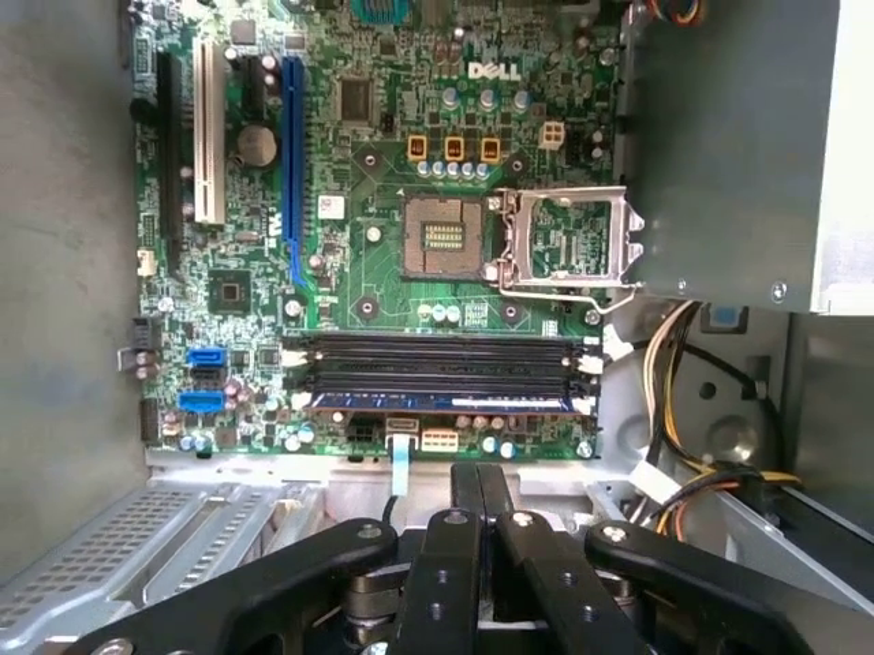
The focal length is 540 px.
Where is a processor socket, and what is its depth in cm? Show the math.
Pixel: (445, 240)
Edges: (442, 279), (444, 198)
Apparent span = √((444 - 442)² + (279 - 198)²) = 81 px
True span ≈ 4.1 cm
Distance = focal length · true span / apparent span = 540 · 4.1 / 81 = 27.3 cm
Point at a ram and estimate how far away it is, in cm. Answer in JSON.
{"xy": [445, 403], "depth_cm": 27.2}
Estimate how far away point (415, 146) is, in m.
0.270
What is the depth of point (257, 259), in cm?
28.0
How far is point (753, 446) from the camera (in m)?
0.306
